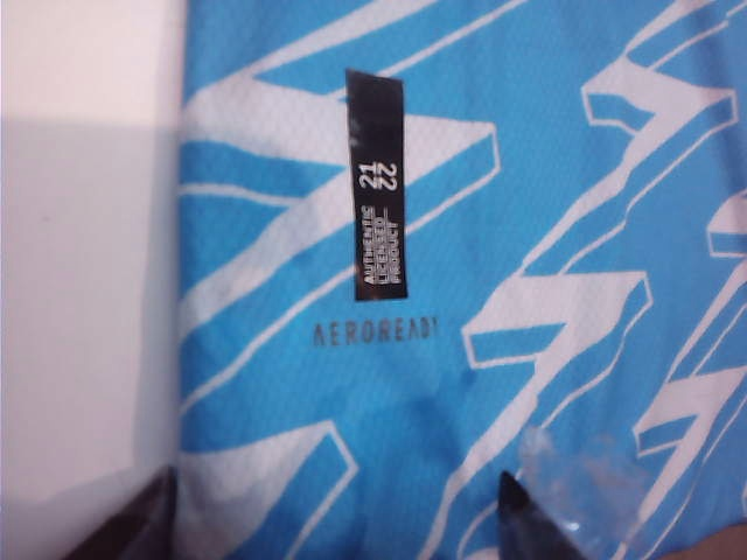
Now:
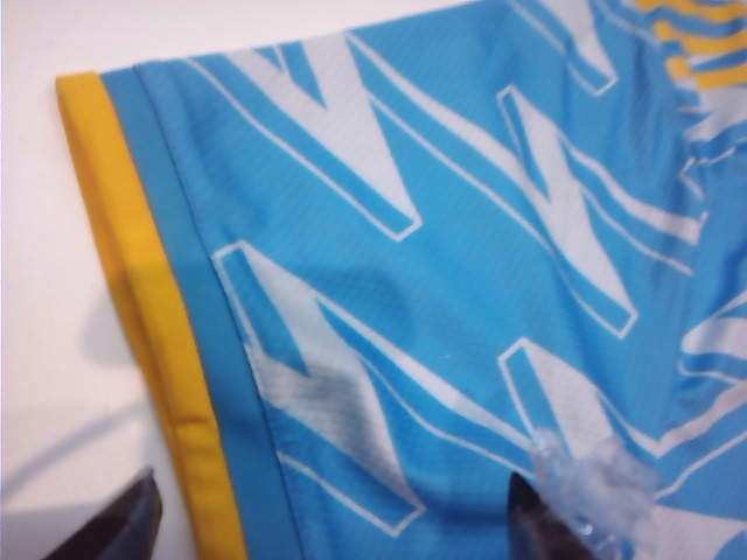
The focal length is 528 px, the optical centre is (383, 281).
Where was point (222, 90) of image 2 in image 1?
out of view
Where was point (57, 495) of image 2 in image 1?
out of view
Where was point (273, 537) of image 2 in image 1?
out of view
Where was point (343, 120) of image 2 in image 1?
out of view
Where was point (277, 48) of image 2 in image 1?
out of view
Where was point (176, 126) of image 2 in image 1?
out of view
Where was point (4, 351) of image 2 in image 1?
out of view
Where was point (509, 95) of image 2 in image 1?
out of view
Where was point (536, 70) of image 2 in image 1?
out of view
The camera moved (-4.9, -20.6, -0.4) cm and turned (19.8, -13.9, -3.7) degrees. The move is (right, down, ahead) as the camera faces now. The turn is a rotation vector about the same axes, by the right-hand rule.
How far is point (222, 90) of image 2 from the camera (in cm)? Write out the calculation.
Same point in image 1: out of view, so can't triangulate
Depth by eye ≈ 16.5 cm
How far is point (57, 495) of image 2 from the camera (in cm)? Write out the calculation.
Same point in image 1: out of view, so can't triangulate
Depth by eye ≈ 12.4 cm
